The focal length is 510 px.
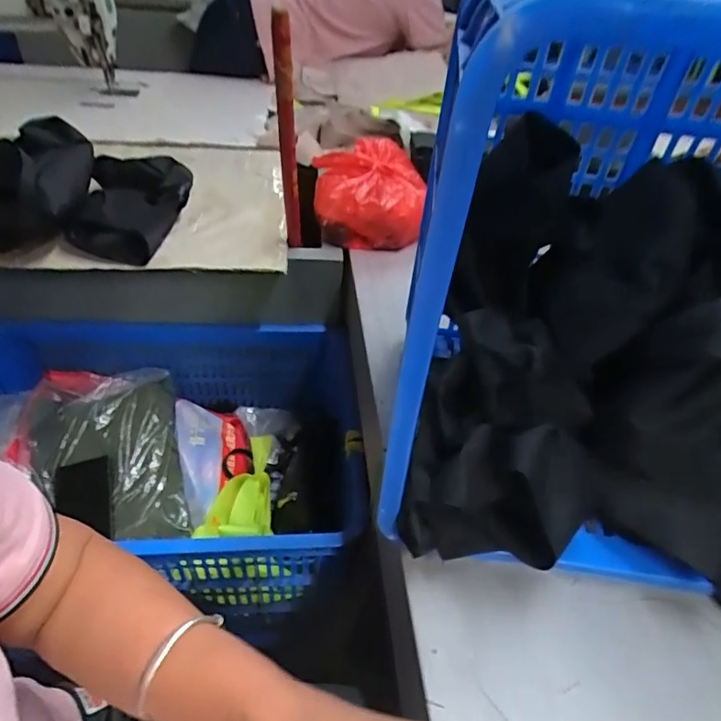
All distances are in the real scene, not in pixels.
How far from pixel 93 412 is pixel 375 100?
0.997m

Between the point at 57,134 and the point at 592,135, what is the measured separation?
74.4 cm

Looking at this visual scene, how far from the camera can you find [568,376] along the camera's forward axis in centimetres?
46.4

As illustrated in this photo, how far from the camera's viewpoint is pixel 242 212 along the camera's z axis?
33.24 inches

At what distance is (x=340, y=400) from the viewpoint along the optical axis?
3.121 feet

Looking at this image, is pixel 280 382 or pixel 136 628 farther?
pixel 280 382

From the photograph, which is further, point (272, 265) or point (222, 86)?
point (222, 86)

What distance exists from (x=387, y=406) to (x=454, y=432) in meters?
0.142

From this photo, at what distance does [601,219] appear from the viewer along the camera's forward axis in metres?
0.470

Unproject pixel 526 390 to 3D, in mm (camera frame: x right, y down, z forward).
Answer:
(150, 27, 464)

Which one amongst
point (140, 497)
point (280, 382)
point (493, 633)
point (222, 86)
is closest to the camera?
point (493, 633)

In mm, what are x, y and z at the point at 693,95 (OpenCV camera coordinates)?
(305, -243, 471)

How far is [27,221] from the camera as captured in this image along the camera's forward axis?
676mm

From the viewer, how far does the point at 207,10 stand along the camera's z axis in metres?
1.531

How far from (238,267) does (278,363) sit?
24.0cm

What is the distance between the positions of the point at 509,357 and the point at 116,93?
126.4 cm

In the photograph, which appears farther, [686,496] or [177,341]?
[177,341]

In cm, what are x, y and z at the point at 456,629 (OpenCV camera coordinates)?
(7.8, 22.0, 41.9)

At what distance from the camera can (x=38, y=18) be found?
113.1 centimetres

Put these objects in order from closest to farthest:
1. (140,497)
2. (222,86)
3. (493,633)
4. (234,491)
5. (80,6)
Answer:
(493,633) → (140,497) → (234,491) → (80,6) → (222,86)

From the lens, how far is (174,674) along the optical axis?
29.5cm

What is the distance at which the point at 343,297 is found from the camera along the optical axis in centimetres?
82.3

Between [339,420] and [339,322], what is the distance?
0.200 m
